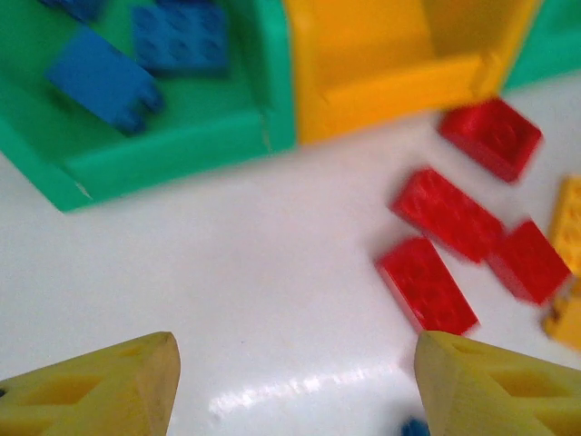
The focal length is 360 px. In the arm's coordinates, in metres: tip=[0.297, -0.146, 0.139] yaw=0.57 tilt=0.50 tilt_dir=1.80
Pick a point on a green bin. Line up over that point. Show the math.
Green bin: at (182, 136)
Going straight down, the gripper lands at: (258, 280)
Error right in the image ≈ -0.038 m
Error up in the image ≈ 0.074 m
Image right, in the arm's axes = (cos(yaw), sin(yaw)) = (cos(0.57), sin(0.57)) = (0.842, 0.540)
Image up, in the arm's axes = (-sin(yaw), cos(yaw)) = (-0.540, 0.842)
Move = error right × image right + error up × image up = -0.038 × (0.842, 0.540) + 0.074 × (-0.540, 0.842) = (-0.072, 0.042) m
Target = tip + move = (0.297, -0.146) + (-0.072, 0.042) = (0.225, -0.104) m
Distance to move = √((-0.072)² + 0.042²) = 0.083 m
Lined up before the move (within 0.02 m)? 0.083 ≥ 0.02, so no
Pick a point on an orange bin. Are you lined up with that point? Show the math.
Orange bin: at (381, 64)
Going straight down, the gripper lands at: (258, 280)
Error right in the image ≈ 0.077 m
Error up in the image ≈ 0.133 m
Image right, in the arm's axes = (cos(yaw), sin(yaw)) = (cos(0.57), sin(0.57)) = (0.842, 0.540)
Image up, in the arm's axes = (-sin(yaw), cos(yaw)) = (-0.540, 0.842)
Move = error right × image right + error up × image up = 0.077 × (0.842, 0.540) + 0.133 × (-0.540, 0.842) = (-0.007, 0.154) m
Target = tip + move = (0.297, -0.146) + (-0.007, 0.154) = (0.290, 0.008) m
Distance to move = √((-0.007)² + 0.154²) = 0.154 m
Lined up (within 0.02 m)? 0.154 ≥ 0.02, so no
